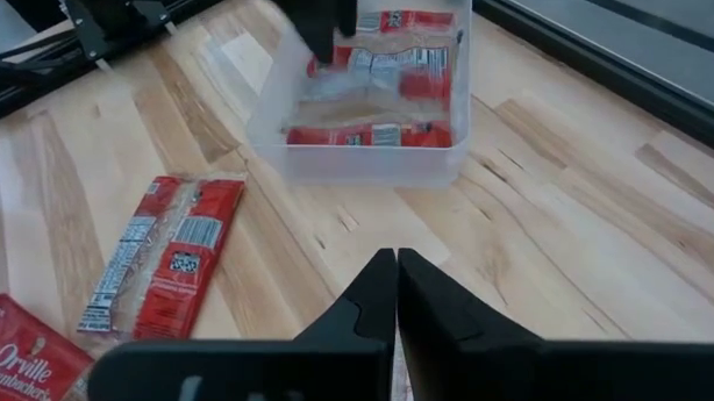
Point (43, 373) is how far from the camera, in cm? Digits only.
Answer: 29.6
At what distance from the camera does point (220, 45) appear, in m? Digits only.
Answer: 0.523
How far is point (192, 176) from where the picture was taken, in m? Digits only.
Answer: 0.401
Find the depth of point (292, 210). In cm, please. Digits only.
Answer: 35.5
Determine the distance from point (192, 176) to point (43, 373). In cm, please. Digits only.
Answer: 20.6
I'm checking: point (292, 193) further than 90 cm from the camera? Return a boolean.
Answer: false
